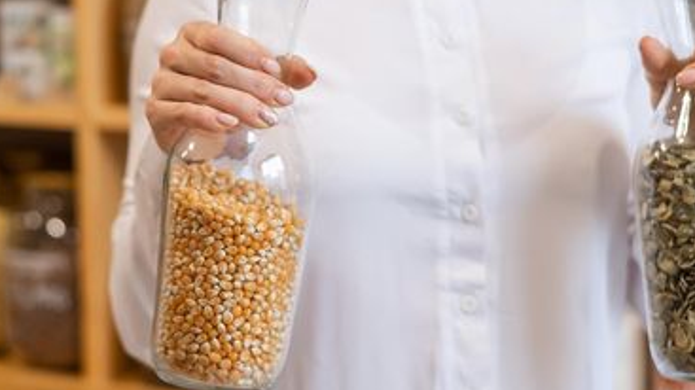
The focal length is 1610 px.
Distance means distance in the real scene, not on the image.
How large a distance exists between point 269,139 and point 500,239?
0.24m

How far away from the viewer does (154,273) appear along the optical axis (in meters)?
1.20

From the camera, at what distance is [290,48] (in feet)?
3.58

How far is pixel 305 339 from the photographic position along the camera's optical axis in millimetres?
1250

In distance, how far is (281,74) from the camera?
107cm

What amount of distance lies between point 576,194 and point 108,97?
0.90m

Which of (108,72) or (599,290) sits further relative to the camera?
(108,72)

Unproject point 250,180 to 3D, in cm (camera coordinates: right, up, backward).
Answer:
(-6, 1, -108)

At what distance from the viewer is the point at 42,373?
2.12 metres

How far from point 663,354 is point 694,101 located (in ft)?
0.58

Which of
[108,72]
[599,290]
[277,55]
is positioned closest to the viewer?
[277,55]

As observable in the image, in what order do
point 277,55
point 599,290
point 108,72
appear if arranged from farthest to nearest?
point 108,72, point 599,290, point 277,55

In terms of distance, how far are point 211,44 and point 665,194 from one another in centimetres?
33

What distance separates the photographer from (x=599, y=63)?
1.26 meters

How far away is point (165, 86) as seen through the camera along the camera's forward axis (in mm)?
1056

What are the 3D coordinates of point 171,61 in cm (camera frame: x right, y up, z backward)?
(-12, 9, -106)

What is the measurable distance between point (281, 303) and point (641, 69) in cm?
39

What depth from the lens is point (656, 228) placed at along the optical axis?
3.69 feet

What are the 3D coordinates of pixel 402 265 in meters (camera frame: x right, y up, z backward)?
(0.04, -0.05, -1.22)

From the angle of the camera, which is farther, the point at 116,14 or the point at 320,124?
the point at 116,14

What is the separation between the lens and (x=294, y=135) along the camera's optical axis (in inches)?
43.8

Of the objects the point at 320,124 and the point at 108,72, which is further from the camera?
the point at 108,72

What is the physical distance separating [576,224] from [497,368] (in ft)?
0.41
